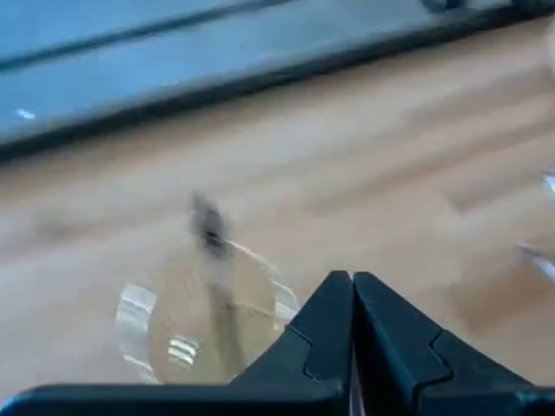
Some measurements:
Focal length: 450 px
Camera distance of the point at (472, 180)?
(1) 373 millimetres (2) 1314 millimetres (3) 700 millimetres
(1)
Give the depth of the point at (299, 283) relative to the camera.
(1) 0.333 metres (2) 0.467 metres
(1)
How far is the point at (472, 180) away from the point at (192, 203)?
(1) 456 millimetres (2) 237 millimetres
(2)
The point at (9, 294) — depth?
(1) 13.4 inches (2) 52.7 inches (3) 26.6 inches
(1)
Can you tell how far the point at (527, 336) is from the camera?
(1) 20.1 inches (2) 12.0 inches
(2)
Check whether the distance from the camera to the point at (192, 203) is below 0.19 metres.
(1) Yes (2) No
(2)
